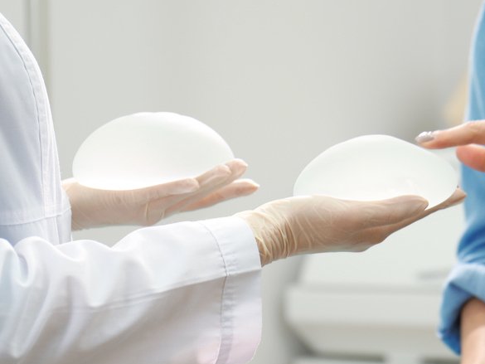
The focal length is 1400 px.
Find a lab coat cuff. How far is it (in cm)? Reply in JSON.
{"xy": [238, 291], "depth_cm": 107.9}
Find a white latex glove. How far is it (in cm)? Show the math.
Pixel: (332, 222)
Endpoints: (254, 232), (465, 196)
Size in pixels = √((465 − 254)² + (232 − 196)²) = 214 px
True size ≈ 16.9 cm
Depth = focal length × true size ÷ size in pixels = 1400 × 16.9 ÷ 214 = 110.6 cm
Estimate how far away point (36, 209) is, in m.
1.07
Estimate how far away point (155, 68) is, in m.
1.83
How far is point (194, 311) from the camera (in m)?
1.06
